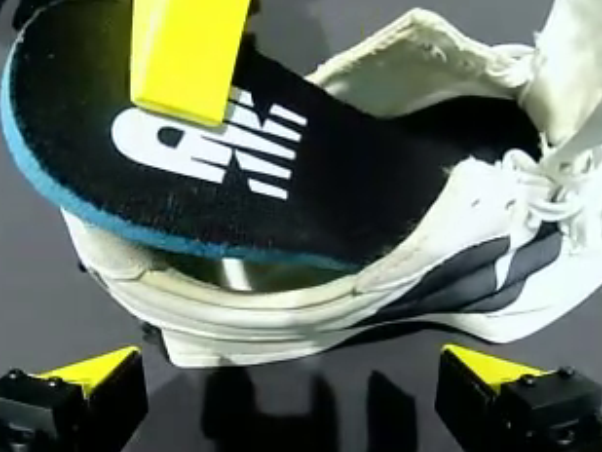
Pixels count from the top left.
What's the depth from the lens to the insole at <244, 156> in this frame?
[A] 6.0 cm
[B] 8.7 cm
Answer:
[B] 8.7 cm
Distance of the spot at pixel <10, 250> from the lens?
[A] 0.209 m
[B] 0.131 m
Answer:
[A] 0.209 m
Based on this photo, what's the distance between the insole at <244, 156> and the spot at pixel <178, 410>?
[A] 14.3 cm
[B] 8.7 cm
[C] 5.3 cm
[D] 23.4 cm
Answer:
[A] 14.3 cm
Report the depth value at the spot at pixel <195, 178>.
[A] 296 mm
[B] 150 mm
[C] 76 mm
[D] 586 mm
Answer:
[C] 76 mm
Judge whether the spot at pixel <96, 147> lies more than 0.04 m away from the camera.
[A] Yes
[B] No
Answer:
[A] Yes
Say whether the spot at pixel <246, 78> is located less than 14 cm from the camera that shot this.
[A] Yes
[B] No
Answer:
[A] Yes
